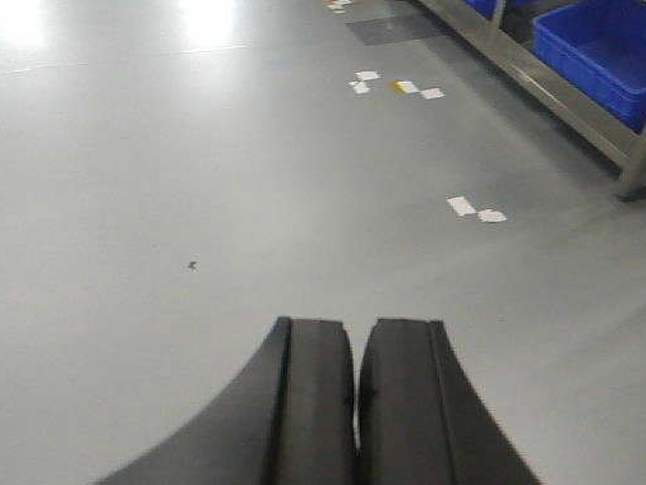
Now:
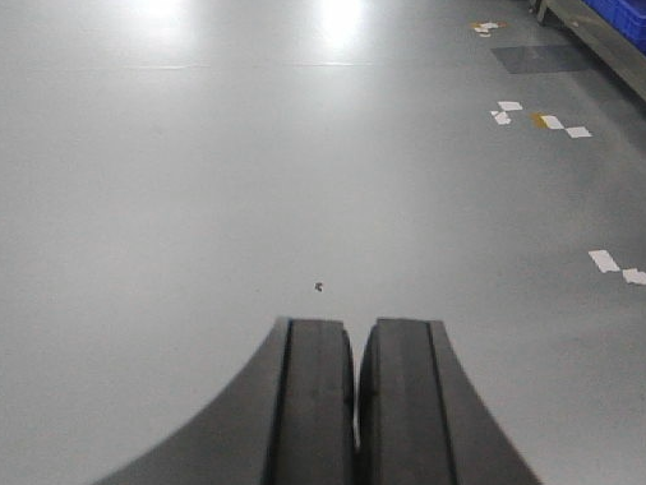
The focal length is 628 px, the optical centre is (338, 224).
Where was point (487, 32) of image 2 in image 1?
[341, 8]
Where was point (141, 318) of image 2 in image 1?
[8, 374]
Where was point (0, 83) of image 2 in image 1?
out of view
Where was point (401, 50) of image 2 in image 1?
[258, 36]
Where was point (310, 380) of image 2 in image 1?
on the gripper
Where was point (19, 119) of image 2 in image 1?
out of view
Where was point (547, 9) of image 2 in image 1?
out of view
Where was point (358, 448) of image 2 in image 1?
on the gripper
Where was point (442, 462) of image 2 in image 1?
on the gripper
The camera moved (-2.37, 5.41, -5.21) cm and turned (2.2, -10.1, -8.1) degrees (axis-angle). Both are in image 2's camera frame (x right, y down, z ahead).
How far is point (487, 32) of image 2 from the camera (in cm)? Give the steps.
Match in image 1: (341, 8)
Lens distortion: small
Without the rotation = (341, 8) rotated by (-2.2, 10.1, 8.1) degrees = (481, 41)
Shift in y = 41 − 32 = 9 px, too small to triangulate
Depth by eye ≈ 235.0 cm
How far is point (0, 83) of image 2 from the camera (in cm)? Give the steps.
Match in image 1: out of view, so can't triangulate
Depth by eye ≈ 190.7 cm
